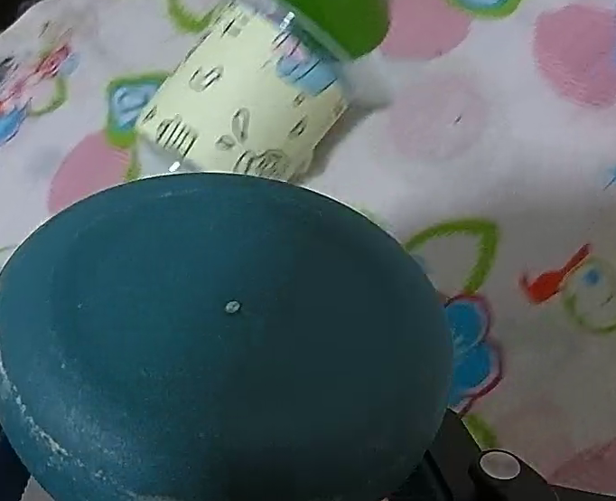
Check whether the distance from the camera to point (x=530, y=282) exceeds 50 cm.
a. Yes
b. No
b.
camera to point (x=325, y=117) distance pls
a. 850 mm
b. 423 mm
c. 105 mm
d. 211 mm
d.
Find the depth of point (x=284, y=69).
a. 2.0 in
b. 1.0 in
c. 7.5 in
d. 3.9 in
c.
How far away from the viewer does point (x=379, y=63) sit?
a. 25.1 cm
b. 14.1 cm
a.
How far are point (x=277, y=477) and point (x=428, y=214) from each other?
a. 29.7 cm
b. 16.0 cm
b.
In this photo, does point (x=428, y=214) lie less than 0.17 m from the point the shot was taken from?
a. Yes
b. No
b.
